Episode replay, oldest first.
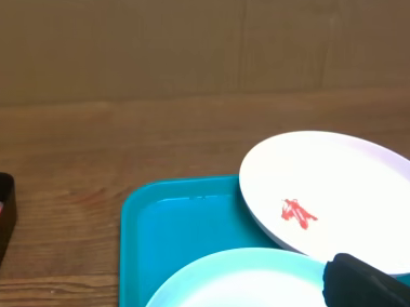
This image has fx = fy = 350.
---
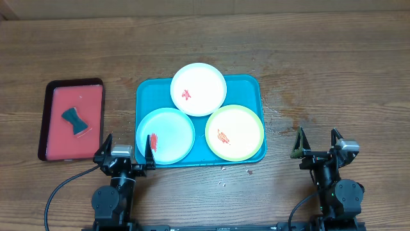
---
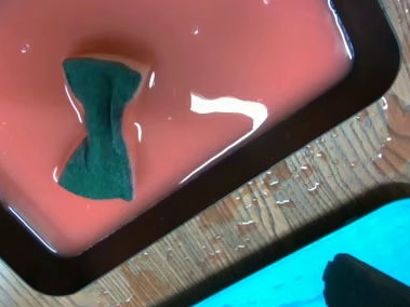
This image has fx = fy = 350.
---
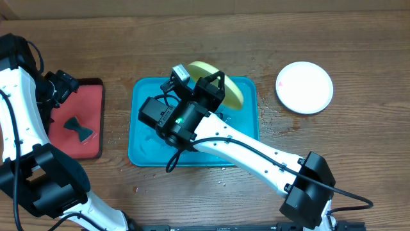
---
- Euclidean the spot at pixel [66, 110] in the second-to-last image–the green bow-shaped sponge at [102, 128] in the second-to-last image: 1.3 in.
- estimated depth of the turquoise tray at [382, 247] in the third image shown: 12.1 in.
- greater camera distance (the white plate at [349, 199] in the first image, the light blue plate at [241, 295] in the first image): The white plate.
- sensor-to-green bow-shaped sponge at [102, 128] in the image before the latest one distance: 8.1 in.
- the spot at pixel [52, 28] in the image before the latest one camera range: 7.9 in.
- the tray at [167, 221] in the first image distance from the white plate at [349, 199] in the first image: 7.2 in.
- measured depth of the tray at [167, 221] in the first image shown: 13.6 in.
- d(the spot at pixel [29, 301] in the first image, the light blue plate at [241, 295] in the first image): 6.5 in.
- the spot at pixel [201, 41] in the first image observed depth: 22.6 in.
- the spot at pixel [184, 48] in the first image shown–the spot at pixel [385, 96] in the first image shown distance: 13.3 in.
